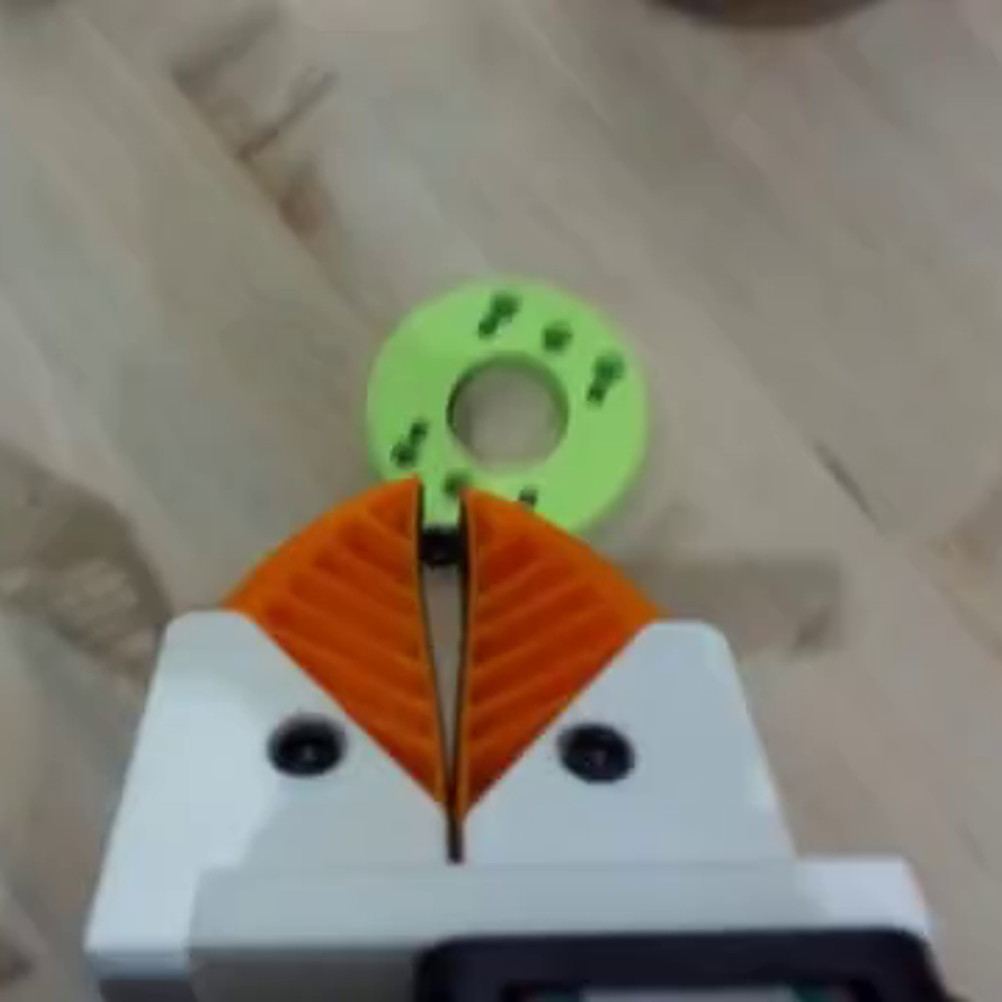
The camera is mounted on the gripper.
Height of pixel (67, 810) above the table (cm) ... 0.0
